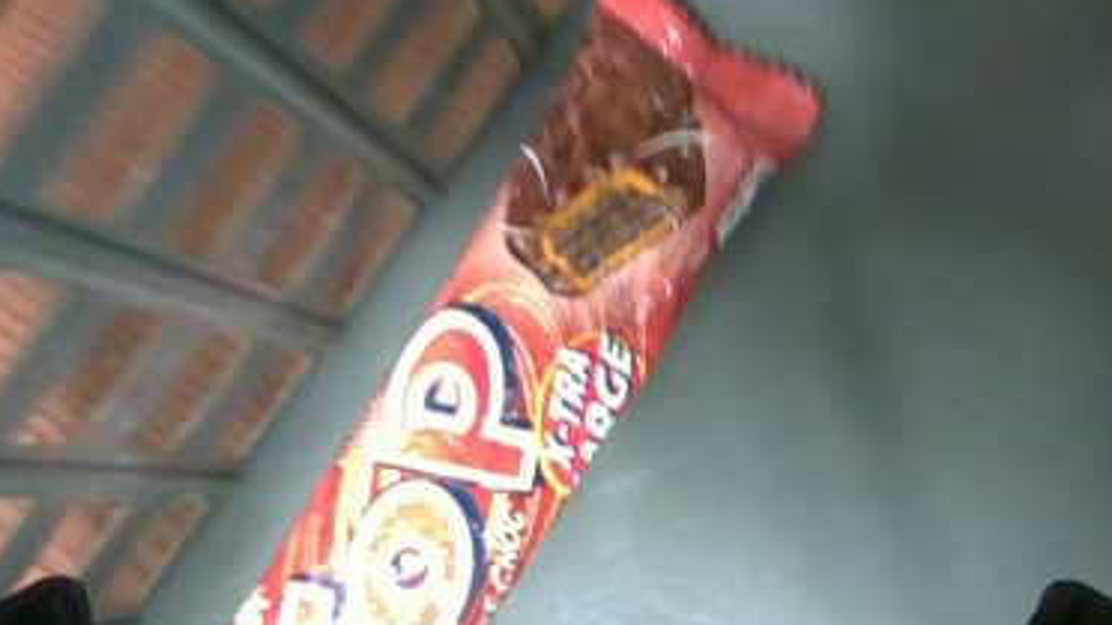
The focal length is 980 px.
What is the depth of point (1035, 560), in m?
0.179
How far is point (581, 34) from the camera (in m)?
0.198
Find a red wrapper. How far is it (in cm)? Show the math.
Pixel: (680, 115)
Edges: (408, 350), (587, 459)
Apparent size = √((587 − 408)² + (459 − 350)²) = 210 px
Real size ≈ 4.0 cm
Depth = focal length × real size ÷ apparent size = 980 × 4.0 ÷ 210 = 18.7 cm
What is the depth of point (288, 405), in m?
0.195
